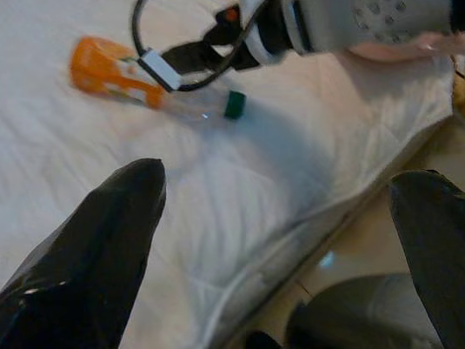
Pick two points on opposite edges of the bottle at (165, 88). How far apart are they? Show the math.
True size ≈ 17.4 cm
Edge pixels: (72, 57), (241, 114)
Size in pixels = sqrt((241 - 72)^2 + (114 - 57)^2) = 178 px
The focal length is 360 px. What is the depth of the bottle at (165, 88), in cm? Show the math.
Distance = focal length * true size / size in pixels = 360 * 17.4 / 178 = 35.2 cm
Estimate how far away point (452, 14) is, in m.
0.215
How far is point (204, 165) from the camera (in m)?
0.336
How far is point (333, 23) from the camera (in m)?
0.265
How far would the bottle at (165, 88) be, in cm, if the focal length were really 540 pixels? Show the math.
Distance = focal length * true size / size in pixels = 540 * 17.4 / 178 = 52.8 cm
